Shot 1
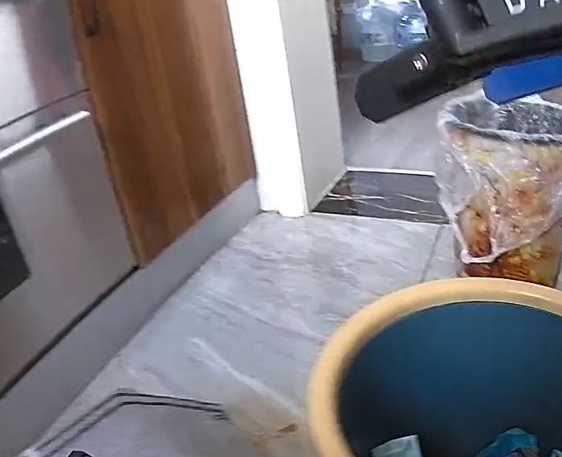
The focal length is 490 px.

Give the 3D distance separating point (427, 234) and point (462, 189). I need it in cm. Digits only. 29.1
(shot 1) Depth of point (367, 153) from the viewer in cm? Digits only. 151.8
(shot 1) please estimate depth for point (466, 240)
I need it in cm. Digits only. 76.3
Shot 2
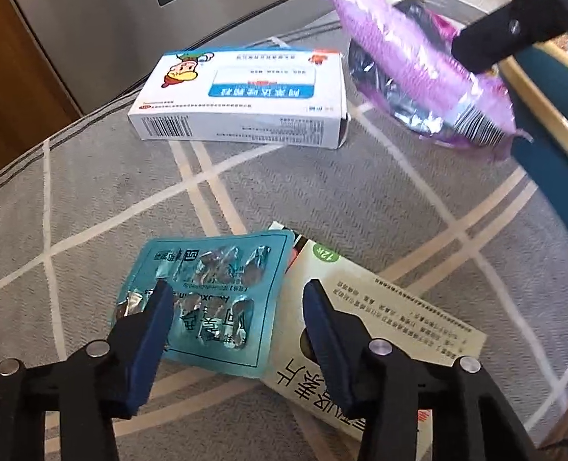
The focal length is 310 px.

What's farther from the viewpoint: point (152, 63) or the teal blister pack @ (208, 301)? point (152, 63)
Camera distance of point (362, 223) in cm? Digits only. 18.0
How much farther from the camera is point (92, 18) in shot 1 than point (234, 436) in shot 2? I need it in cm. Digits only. 55.3
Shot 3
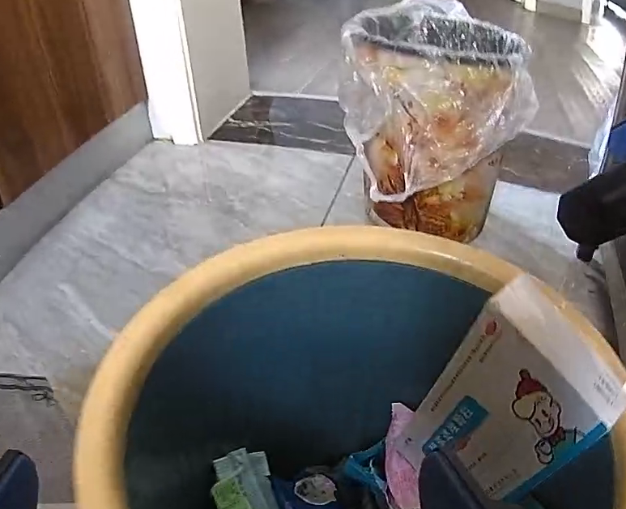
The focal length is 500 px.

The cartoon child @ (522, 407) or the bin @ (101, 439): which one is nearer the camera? bin
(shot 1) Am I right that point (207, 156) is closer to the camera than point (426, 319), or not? No
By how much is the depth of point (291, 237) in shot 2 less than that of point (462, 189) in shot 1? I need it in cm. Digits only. 58.9
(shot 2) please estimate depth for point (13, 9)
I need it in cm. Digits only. 20.7
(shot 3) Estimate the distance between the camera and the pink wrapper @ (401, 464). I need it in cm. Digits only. 30.8
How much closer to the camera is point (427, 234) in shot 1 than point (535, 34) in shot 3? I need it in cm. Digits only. 114.3
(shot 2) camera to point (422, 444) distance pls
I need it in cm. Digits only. 10.8
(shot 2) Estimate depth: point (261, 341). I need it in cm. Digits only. 11.5
